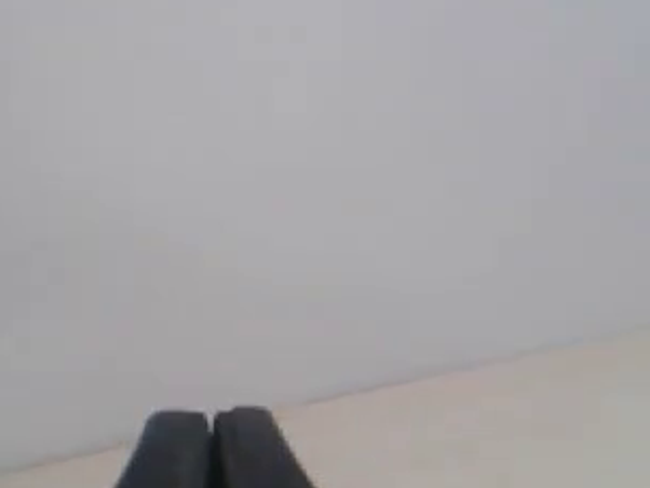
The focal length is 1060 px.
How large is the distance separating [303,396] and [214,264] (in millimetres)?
109

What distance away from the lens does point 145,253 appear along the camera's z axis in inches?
26.49

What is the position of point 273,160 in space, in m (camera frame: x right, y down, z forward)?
(-0.031, -0.050, 0.645)

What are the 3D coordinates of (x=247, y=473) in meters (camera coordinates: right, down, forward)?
(-0.007, 0.021, 0.100)

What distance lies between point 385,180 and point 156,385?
209mm

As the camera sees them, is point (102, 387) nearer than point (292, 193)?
No

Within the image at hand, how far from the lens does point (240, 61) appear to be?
62.0cm

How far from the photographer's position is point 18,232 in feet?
2.198

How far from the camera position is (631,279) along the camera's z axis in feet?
2.192

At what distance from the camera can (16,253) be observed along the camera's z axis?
2.218 ft

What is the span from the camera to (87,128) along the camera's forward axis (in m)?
0.640

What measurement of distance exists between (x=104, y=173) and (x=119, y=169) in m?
0.010

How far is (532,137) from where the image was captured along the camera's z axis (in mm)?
634

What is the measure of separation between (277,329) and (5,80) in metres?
0.233

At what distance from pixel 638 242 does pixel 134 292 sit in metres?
0.309

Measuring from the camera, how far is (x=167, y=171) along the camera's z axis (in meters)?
0.650

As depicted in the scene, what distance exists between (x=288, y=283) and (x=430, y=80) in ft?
0.513

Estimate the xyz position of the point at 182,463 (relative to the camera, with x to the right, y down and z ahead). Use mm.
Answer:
(-14, 21, 101)

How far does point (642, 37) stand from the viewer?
1.996 ft

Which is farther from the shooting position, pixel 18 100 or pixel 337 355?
pixel 337 355

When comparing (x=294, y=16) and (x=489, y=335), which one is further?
(x=489, y=335)
